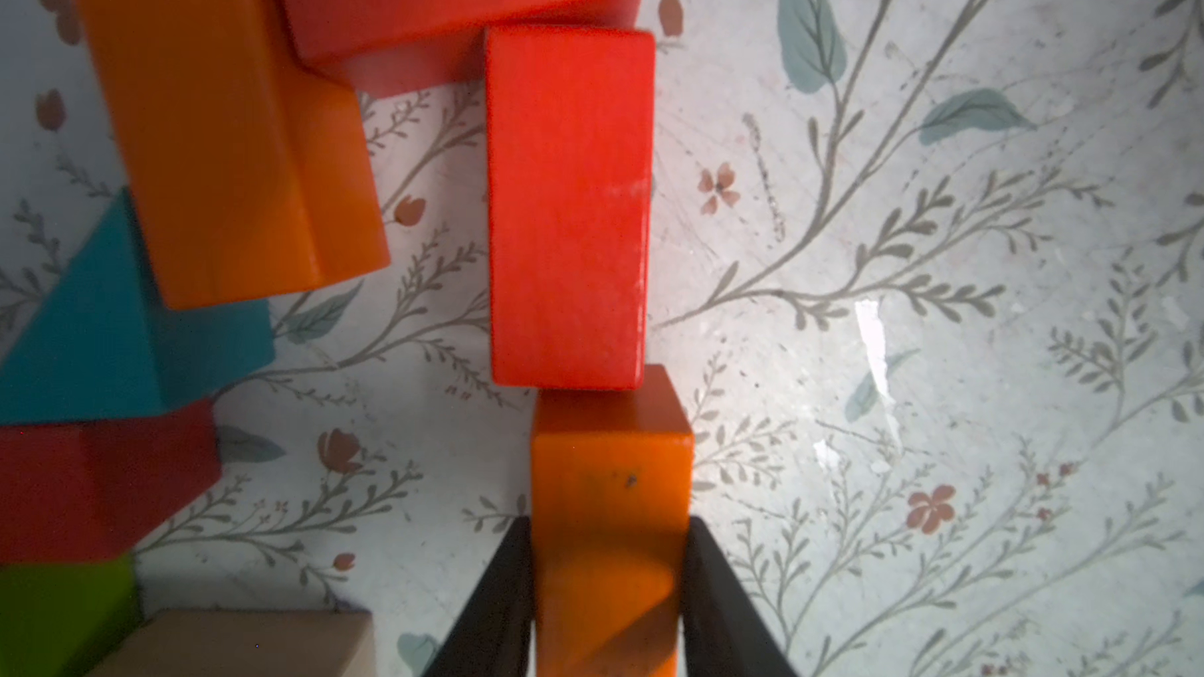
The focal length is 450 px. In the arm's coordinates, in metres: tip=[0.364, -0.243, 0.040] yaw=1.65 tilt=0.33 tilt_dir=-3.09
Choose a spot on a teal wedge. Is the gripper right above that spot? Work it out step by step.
Teal wedge: at (105, 329)
Spot straight below the gripper: (605, 538)
Offset right in the picture: about -0.090 m
Offset up in the picture: about 0.045 m
Picture right, in the arm's axes = (cos(yaw), sin(yaw)) = (cos(1.65), sin(1.65)) = (-0.079, 0.997)
Picture up, in the arm's axes = (-sin(yaw), cos(yaw)) = (-0.997, -0.079)
Move = offset right * picture right + offset up * picture up = -0.090 * (-0.079, 0.997) + 0.045 * (-0.997, -0.079) = (-0.038, -0.093) m
New position = tip + move = (0.364, -0.243) + (-0.038, -0.093) = (0.326, -0.336) m
Length of the move = sqrt((-0.038)^2 + (-0.093)^2) = 0.100 m
Lined up (within 0.02 m)? 0.100 >= 0.02, so no
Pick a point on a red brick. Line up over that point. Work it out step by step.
Red brick: at (567, 206)
Spot straight below the gripper: (605, 538)
Offset right in the picture: about -0.006 m
Offset up in the picture: about 0.066 m
Picture right, in the arm's axes = (cos(yaw), sin(yaw)) = (cos(1.65), sin(1.65)) = (-0.079, 0.997)
Picture up, in the arm's axes = (-sin(yaw), cos(yaw)) = (-0.997, -0.079)
Move = offset right * picture right + offset up * picture up = -0.006 * (-0.079, 0.997) + 0.066 * (-0.997, -0.079) = (-0.065, -0.011) m
New position = tip + move = (0.364, -0.243) + (-0.065, -0.011) = (0.299, -0.254) m
Length of the move = sqrt((-0.065)^2 + (-0.011)^2) = 0.066 m
Lined up already (within 0.02 m)? 0.066 >= 0.02, so no
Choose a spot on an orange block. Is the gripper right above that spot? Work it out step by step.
Orange block: at (609, 474)
Spot straight below the gripper: (605, 538)
Offset right in the picture: about 0.001 m
Offset up in the picture: about 0.021 m
Picture right, in the arm's axes = (cos(yaw), sin(yaw)) = (cos(1.65), sin(1.65)) = (-0.079, 0.997)
Picture up, in the arm's axes = (-sin(yaw), cos(yaw)) = (-0.997, -0.079)
Move = offset right * picture right + offset up * picture up = 0.001 * (-0.079, 0.997) + 0.021 * (-0.997, -0.079) = (-0.021, -0.001) m
New position = tip + move = (0.364, -0.243) + (-0.021, -0.001) = (0.343, -0.244) m
Length of the move = sqrt((-0.021)^2 + (-0.001)^2) = 0.021 m
Lined up (within 0.02 m)? 0.021 >= 0.02, so no
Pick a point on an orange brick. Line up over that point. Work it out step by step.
Orange brick: at (223, 116)
Spot straight below the gripper: (605, 538)
Offset right in the picture: about -0.063 m
Offset up in the picture: about 0.079 m
Picture right, in the arm's axes = (cos(yaw), sin(yaw)) = (cos(1.65), sin(1.65)) = (-0.079, 0.997)
Picture up, in the arm's axes = (-sin(yaw), cos(yaw)) = (-0.997, -0.079)
Move = offset right * picture right + offset up * picture up = -0.063 * (-0.079, 0.997) + 0.079 * (-0.997, -0.079) = (-0.074, -0.069) m
New position = tip + move = (0.364, -0.243) + (-0.074, -0.069) = (0.290, -0.312) m
Length of the move = sqrt((-0.074)^2 + (-0.069)^2) = 0.101 m
Lined up already (within 0.02 m)? 0.101 >= 0.02, so no
